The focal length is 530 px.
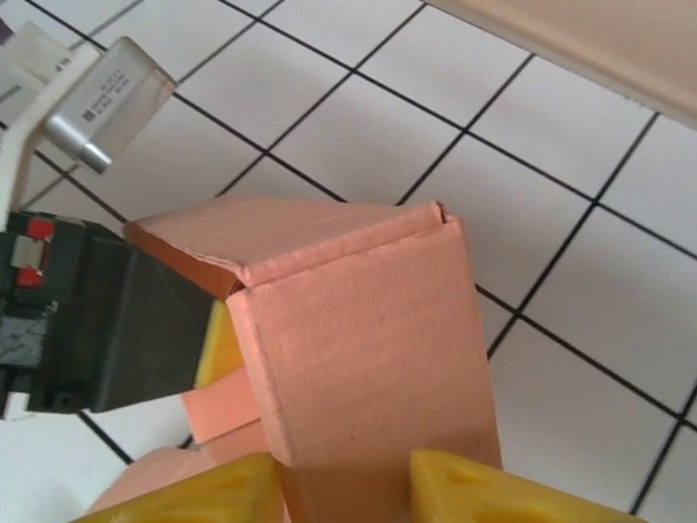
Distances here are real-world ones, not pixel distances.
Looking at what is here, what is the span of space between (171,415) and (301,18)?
0.33 m

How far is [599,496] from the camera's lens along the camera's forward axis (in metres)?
0.27

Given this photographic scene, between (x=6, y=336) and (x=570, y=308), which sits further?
(x=570, y=308)

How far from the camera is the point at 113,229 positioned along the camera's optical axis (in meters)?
0.34

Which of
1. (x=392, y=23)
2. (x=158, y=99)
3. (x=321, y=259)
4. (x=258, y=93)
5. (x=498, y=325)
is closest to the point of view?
(x=321, y=259)

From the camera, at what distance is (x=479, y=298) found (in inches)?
12.57

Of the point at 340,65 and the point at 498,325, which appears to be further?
the point at 340,65

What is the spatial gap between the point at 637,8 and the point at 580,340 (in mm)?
246

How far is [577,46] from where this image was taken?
42.0 centimetres

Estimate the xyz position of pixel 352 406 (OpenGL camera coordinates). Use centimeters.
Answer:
(0.1, -2.3, -8.5)

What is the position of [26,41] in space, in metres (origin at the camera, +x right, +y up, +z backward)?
(-0.103, 0.070, -0.168)

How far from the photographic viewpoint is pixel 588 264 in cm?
32.9

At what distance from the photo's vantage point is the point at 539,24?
0.43 m

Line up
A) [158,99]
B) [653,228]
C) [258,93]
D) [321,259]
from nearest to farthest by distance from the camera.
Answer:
1. [321,259]
2. [158,99]
3. [653,228]
4. [258,93]

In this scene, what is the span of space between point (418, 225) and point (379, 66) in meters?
0.35

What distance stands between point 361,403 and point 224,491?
2.5 cm

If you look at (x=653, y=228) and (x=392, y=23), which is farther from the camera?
(x=392, y=23)

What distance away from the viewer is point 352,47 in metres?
0.42

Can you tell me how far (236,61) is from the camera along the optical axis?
42.0 centimetres

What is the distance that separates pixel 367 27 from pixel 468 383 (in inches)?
15.77

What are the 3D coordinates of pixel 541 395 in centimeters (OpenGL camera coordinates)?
(10.5, -7.3, -29.0)

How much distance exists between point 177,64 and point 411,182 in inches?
8.37

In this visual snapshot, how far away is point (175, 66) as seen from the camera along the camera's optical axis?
1.370 ft
